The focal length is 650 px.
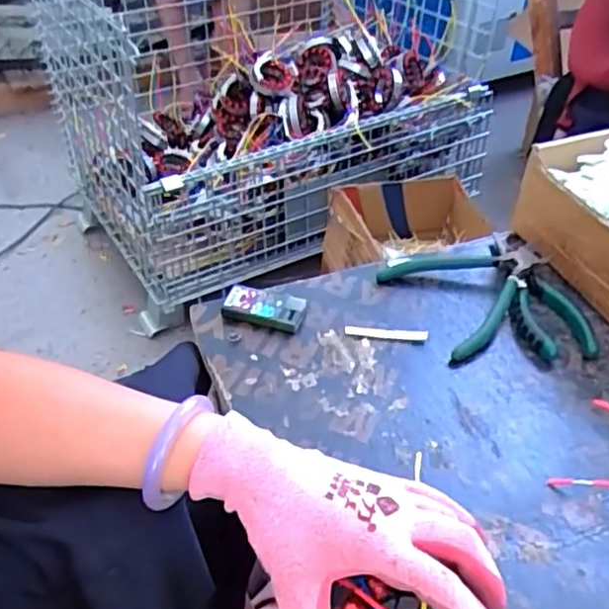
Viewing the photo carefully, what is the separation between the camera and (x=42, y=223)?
167.6 centimetres

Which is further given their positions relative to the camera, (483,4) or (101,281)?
(101,281)

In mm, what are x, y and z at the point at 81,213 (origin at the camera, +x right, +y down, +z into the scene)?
(-595, -244, 1699)

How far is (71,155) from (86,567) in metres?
1.430

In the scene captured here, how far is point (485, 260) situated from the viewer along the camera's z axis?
0.598m

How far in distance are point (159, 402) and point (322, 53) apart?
3.924ft

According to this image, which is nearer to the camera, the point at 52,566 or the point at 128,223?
the point at 52,566

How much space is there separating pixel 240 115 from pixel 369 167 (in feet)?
1.026

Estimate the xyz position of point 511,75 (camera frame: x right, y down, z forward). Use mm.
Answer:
(657, -729, 2113)

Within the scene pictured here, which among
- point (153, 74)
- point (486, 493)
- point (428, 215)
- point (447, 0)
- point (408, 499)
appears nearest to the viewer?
point (408, 499)

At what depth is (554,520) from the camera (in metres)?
0.429

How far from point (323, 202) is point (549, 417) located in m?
0.892

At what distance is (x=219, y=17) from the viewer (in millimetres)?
1705

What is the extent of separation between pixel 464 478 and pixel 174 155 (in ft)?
3.774

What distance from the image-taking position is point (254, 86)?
1319mm

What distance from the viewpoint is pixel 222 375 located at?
1.679 feet

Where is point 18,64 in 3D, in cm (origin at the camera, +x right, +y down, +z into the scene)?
(-98.5, -82.5, 217.9)

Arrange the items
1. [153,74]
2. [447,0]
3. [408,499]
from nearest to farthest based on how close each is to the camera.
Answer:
[408,499] < [447,0] < [153,74]

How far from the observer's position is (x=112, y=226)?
4.725 ft

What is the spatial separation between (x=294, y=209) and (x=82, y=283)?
556 mm

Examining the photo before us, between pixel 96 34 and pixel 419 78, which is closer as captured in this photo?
pixel 96 34

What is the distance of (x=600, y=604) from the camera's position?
15.39 inches

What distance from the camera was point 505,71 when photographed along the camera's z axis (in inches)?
82.76
